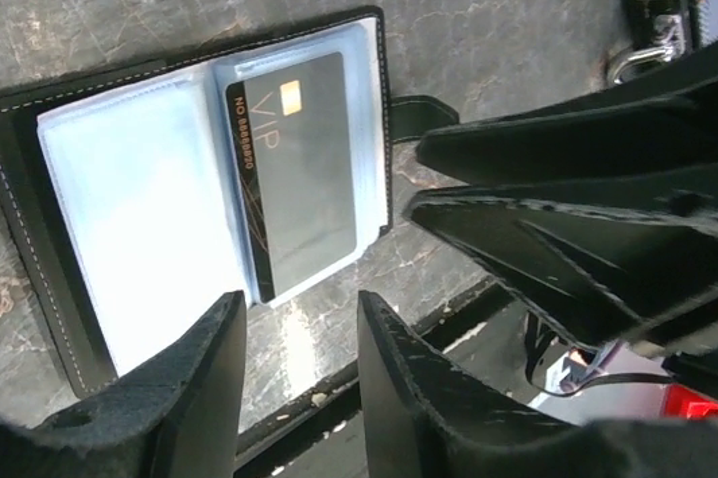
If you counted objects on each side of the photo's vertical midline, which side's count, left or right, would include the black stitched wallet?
left
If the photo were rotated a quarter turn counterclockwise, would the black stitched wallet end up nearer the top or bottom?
bottom
